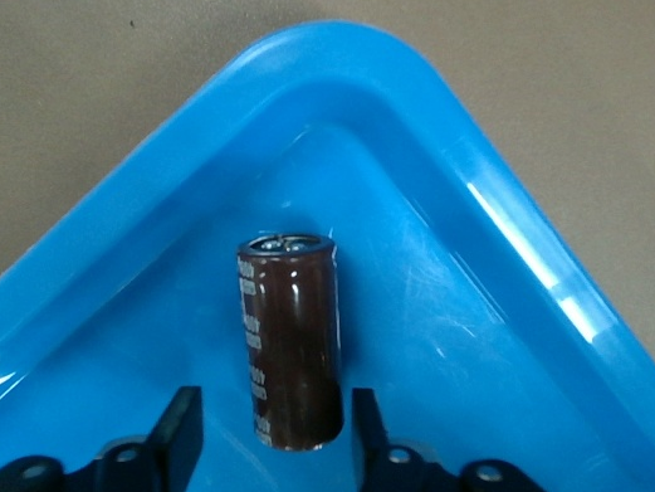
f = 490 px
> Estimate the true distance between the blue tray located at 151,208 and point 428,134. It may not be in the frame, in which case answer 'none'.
74 millimetres.
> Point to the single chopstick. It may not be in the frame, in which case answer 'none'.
none
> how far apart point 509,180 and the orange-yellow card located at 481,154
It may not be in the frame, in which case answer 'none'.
none
